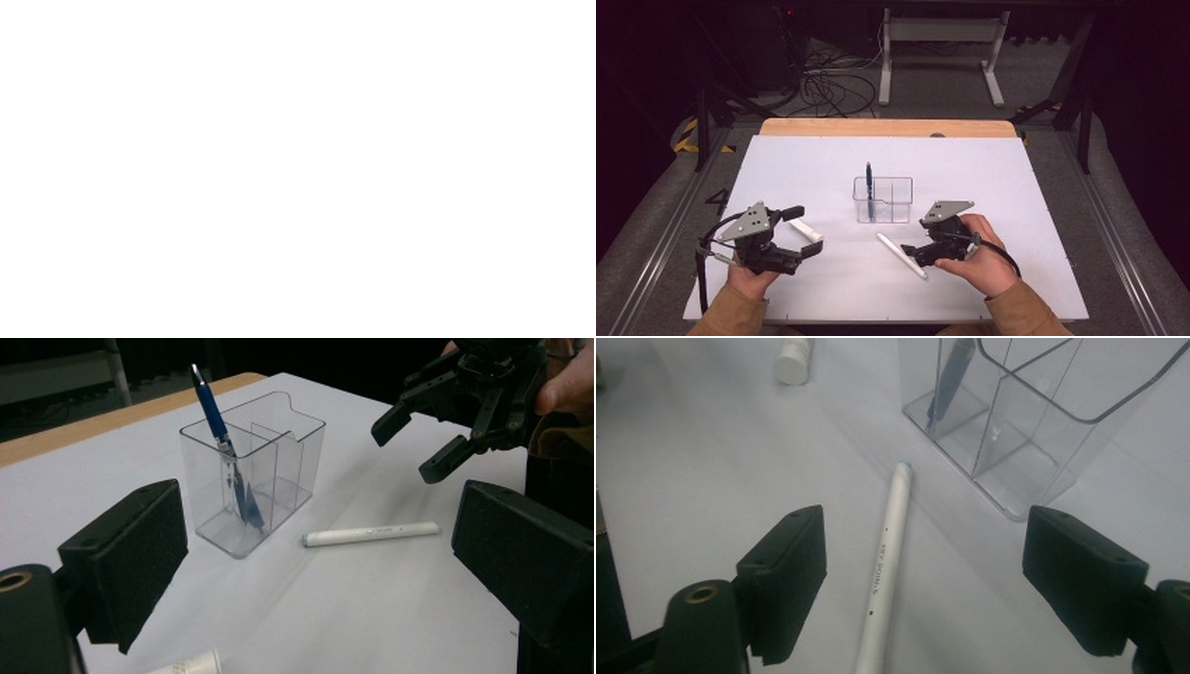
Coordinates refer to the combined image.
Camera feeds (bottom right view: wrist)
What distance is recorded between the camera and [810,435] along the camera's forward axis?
231mm

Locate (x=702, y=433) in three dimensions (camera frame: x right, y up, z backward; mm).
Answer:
(-148, 56, -236)

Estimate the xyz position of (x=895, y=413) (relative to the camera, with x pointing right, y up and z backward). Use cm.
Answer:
(0.2, 7.3, -24.0)

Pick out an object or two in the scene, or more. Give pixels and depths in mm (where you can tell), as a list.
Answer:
- blue pen (953, 373): 159 mm
- clear plastic pen holder (1044, 428)
- white pen (888, 562): 167 mm

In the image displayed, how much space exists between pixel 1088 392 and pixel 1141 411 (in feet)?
0.348

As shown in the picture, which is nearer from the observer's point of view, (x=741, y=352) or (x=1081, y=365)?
(x=1081, y=365)

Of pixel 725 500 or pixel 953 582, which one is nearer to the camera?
pixel 953 582

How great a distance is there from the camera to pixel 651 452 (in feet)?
0.749

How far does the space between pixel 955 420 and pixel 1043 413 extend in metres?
0.064

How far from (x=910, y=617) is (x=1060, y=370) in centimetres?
15.5

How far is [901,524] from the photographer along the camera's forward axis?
181 mm

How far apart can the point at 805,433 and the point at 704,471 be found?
0.077m

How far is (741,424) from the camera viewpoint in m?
0.240

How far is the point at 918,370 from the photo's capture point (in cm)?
18.7

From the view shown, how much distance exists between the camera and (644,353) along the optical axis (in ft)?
0.946

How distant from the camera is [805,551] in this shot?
0.264 feet

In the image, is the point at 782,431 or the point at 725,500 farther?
the point at 782,431

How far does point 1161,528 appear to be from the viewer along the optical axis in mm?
182
